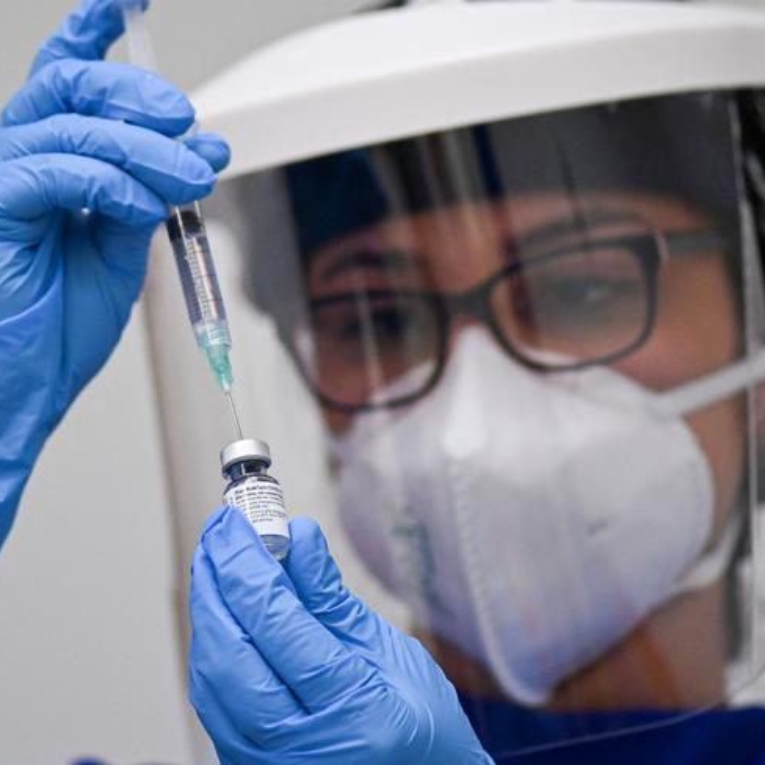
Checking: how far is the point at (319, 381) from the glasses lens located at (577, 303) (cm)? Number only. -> 9.2
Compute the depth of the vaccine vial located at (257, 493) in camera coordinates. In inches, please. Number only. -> 18.4
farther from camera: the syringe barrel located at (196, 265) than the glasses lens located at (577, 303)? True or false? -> False.
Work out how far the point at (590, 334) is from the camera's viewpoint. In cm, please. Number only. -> 60.6
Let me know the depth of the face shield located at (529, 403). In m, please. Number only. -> 0.595
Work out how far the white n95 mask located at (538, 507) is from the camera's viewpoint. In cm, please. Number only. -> 59.2
